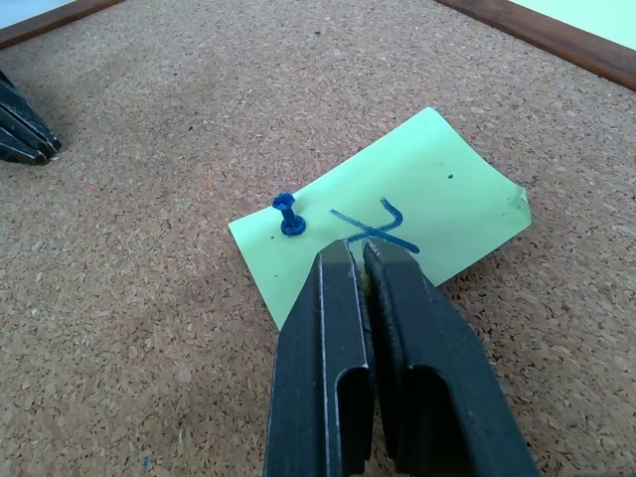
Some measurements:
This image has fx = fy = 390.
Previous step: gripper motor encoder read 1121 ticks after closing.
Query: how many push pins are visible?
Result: one
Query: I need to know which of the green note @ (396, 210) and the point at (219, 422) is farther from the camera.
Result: The farther one is the green note @ (396, 210).
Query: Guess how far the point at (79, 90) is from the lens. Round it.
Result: Around 7 inches.
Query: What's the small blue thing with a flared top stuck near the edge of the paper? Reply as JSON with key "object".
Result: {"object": "push pin"}
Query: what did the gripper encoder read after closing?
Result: 1121 ticks
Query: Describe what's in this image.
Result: A dark gripper is over a piece of paper with blue pen marks, held by a push pin on a speckled cork board with a brown wooden frame.
